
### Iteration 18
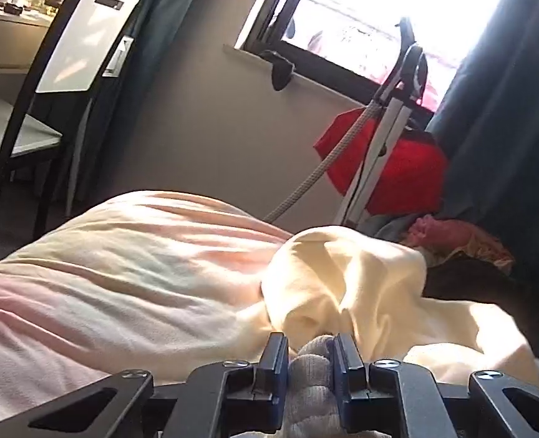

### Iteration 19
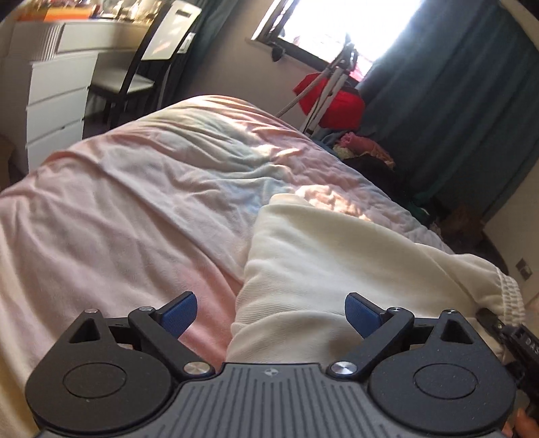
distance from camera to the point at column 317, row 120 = 129 centimeters
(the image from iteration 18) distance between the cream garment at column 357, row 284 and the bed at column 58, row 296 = 30 centimeters
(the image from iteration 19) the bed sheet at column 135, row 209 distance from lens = 24 centimeters
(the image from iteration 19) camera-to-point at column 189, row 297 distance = 13 centimeters
